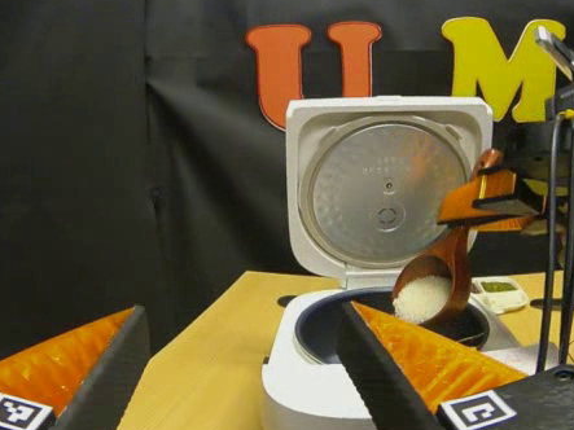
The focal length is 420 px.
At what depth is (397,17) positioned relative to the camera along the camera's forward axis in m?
0.835

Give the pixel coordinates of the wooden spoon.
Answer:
(433, 288)

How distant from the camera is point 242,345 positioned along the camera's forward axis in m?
0.617

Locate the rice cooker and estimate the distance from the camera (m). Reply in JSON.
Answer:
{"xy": [337, 424], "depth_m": 0.224}

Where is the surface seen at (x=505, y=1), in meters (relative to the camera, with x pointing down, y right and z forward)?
(-0.538, 0.544, 0.765)

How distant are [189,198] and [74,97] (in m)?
0.403

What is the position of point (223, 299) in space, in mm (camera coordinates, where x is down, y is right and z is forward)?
(191, -119, 788)

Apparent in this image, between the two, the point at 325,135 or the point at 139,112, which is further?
the point at 139,112

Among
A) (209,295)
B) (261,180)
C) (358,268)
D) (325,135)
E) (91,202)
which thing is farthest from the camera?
(209,295)

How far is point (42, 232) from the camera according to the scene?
73.2cm

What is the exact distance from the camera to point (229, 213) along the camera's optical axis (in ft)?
3.361

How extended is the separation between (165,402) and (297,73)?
2.658ft

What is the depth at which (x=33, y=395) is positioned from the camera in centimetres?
8.6

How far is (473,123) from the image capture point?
409 mm

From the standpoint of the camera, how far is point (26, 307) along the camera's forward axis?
713 millimetres

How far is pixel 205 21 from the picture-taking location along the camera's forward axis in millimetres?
897

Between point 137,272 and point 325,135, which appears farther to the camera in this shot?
point 137,272

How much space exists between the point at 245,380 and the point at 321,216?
0.271 m

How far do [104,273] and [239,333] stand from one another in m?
0.424
